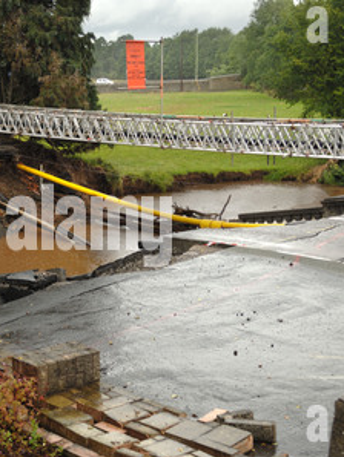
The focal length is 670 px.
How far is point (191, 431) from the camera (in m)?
5.434
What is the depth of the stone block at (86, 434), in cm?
552.3
